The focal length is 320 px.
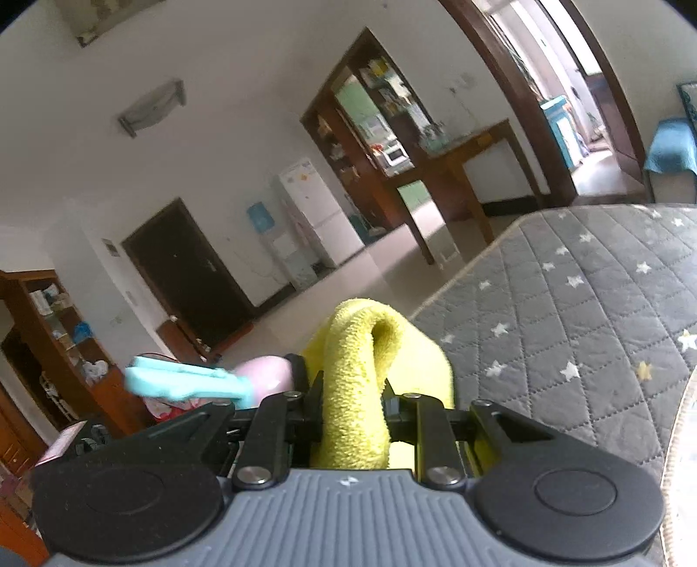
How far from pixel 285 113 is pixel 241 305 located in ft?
8.491

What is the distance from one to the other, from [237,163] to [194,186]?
0.604 m

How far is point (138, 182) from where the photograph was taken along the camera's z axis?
10.352ft

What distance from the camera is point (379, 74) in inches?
99.78

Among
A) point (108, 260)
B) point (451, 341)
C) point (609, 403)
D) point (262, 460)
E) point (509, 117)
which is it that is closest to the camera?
point (262, 460)

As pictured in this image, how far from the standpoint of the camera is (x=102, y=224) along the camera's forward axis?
3063mm

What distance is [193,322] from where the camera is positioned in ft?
12.506

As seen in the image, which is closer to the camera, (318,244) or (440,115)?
(440,115)

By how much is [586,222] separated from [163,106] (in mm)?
3481

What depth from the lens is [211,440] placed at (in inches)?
2.75

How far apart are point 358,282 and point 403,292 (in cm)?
79.9

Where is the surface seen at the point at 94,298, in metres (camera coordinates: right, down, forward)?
(-2.987, -0.057, 2.984)

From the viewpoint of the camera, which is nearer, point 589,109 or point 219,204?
point 589,109

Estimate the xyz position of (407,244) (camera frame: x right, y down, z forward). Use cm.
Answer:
(60.5, -60.1, 326.8)

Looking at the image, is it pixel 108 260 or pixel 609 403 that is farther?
pixel 108 260

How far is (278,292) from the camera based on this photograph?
4.152 m

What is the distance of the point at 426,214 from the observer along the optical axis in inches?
129.16

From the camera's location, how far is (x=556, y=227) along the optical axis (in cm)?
48.8

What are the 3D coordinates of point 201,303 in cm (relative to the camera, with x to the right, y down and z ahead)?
(-185.3, 1.0, 381.7)

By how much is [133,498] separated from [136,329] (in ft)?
13.302

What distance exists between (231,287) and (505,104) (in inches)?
140.34

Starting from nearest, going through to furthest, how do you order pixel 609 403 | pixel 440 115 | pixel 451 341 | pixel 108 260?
pixel 609 403 → pixel 451 341 → pixel 440 115 → pixel 108 260

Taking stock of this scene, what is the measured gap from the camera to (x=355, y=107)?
127.65 inches
